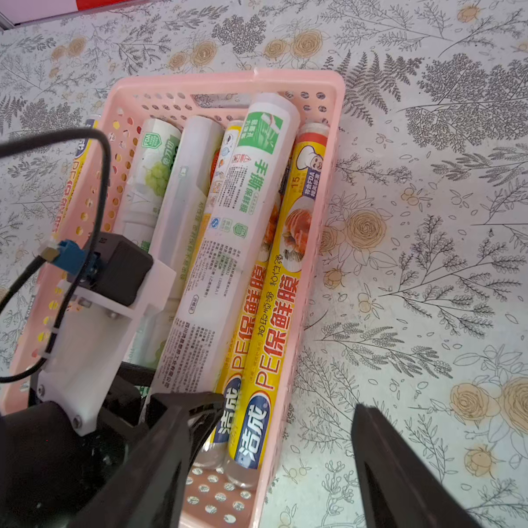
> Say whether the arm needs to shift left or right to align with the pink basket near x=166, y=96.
Left
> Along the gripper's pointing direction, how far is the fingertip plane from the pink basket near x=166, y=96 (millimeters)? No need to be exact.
302 mm
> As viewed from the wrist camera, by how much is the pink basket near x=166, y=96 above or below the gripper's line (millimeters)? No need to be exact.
Up by 92 mm
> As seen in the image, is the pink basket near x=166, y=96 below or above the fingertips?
Above
